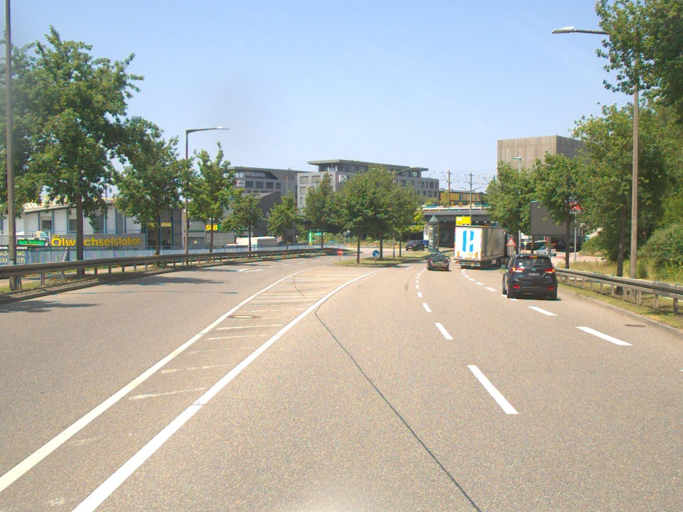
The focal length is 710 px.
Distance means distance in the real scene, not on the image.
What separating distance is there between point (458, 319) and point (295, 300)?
6627 millimetres

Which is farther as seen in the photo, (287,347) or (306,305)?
(306,305)

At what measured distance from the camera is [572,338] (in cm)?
1318

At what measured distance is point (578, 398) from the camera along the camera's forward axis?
25.0 feet

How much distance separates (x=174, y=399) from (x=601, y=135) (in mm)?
21741

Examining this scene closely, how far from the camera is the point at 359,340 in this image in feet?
41.0

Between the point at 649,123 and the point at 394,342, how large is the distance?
19807mm

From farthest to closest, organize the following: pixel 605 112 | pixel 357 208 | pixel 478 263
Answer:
pixel 478 263 → pixel 357 208 → pixel 605 112

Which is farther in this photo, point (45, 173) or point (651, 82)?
point (45, 173)

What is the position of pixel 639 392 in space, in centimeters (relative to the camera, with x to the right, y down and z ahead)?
(341, 149, 805)

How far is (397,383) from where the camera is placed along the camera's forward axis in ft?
27.4

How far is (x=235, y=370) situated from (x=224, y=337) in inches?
141

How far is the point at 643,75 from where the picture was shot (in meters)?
15.1

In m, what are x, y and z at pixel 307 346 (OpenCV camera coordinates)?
(-0.54, 1.40, 11.52)

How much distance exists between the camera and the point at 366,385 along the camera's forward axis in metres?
8.23

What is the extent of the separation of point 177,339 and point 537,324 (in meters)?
8.06

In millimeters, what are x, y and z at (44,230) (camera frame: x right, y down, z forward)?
(-26837, -2164, 64813)

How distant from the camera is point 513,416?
6.69 m

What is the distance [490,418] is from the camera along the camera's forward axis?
21.8 ft

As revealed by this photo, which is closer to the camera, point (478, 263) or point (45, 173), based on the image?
point (45, 173)

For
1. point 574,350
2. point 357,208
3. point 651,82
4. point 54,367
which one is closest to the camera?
point 54,367

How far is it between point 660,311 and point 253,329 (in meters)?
10.6

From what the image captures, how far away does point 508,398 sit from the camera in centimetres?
759
